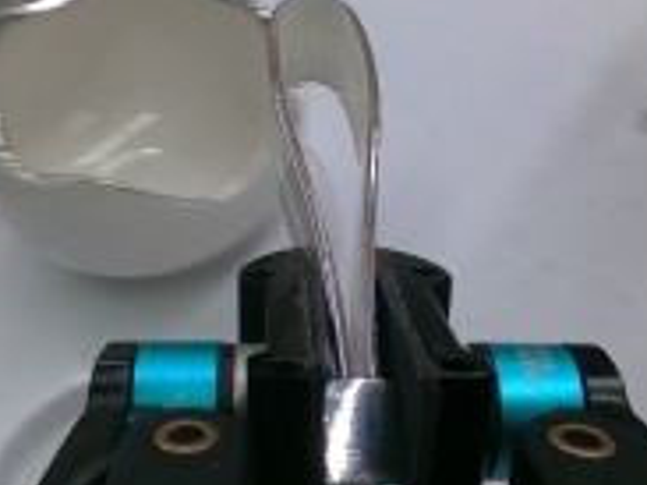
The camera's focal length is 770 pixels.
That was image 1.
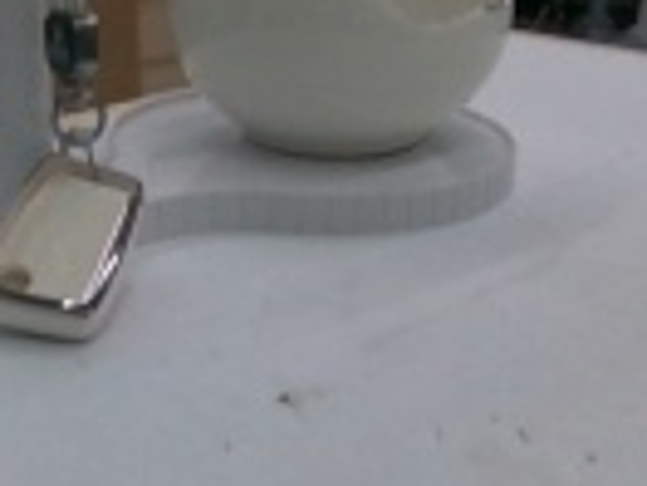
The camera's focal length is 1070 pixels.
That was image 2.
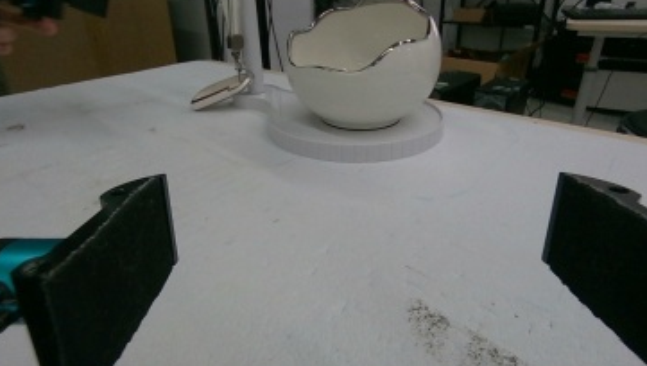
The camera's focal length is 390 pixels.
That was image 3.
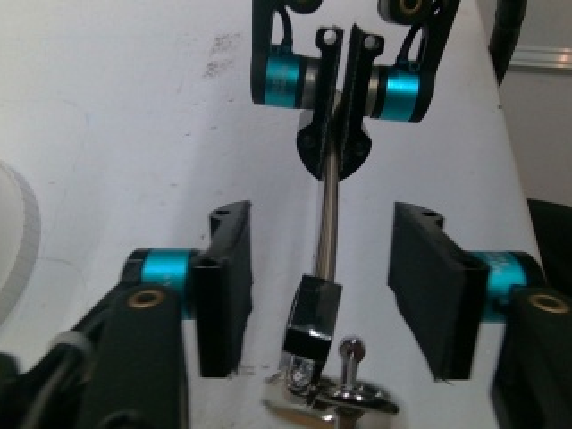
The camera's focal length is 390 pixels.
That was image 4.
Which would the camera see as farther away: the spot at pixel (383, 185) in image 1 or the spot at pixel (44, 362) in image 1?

the spot at pixel (383, 185) in image 1

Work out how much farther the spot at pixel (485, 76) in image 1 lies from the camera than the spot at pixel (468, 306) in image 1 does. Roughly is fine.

around 103 mm

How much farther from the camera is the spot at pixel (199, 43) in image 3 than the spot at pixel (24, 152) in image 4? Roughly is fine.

1754 mm

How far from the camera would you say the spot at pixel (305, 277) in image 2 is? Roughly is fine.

around 350 mm

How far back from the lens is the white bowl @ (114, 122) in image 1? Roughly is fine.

around 344 mm

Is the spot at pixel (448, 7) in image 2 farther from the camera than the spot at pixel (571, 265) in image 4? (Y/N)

Y

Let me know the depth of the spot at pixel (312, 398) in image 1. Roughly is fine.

around 79 mm

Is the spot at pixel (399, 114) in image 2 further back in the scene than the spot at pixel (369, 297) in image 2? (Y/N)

Y

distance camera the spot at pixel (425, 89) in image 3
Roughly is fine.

around 318 mm

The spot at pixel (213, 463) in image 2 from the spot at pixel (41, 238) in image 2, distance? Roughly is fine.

around 105 mm

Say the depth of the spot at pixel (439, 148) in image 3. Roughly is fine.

around 332 mm

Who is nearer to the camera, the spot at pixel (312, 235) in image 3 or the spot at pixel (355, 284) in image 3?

the spot at pixel (355, 284) in image 3

